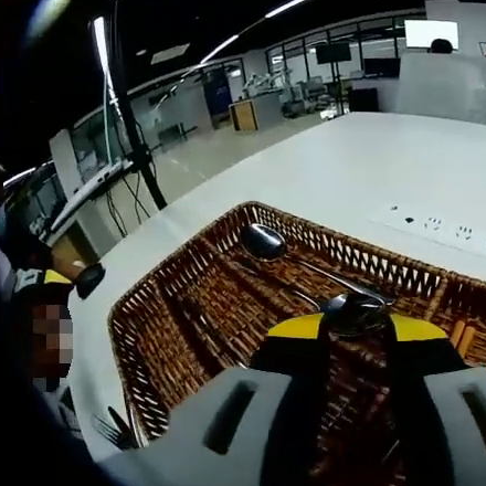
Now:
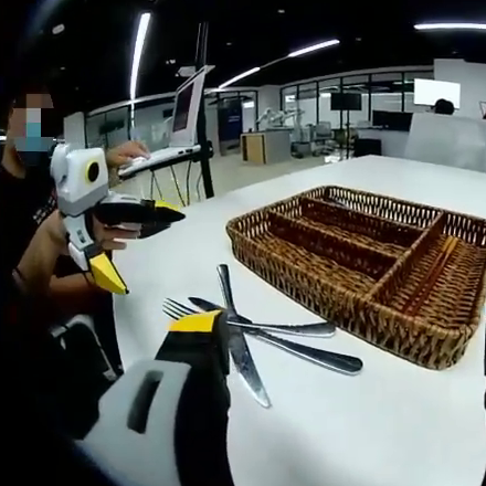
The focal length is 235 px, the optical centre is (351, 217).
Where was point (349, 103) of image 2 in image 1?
[338, 54]
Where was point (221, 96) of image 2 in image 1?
[204, 71]
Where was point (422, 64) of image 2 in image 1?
[413, 7]
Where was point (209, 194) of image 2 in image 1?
[161, 206]
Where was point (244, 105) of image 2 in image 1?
[231, 74]
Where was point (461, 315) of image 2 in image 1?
out of view
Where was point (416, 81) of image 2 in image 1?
[408, 22]
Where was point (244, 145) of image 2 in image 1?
[234, 115]
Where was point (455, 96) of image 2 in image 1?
[453, 36]
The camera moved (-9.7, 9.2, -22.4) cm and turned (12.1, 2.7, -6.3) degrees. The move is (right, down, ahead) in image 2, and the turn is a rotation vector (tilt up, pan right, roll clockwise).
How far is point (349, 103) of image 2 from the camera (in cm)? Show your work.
Match in image 1: (338, 54)
Lens distortion: too large to triangulate
Depth ~ 342.9 cm
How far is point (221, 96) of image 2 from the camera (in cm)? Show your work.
Match in image 1: (204, 71)
Lens distortion: too large to triangulate
Depth ~ 469.7 cm
